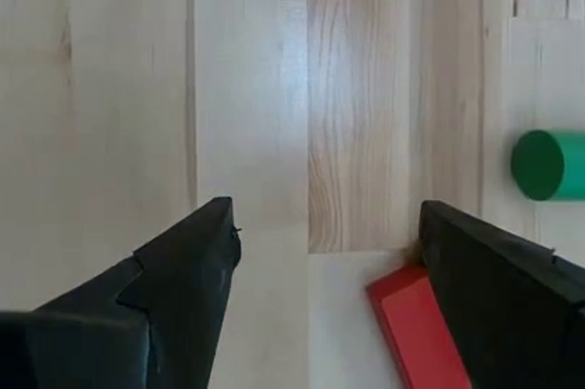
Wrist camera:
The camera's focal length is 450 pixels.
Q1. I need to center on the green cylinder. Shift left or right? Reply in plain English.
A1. Right, that's it.

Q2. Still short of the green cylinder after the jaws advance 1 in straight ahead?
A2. yes

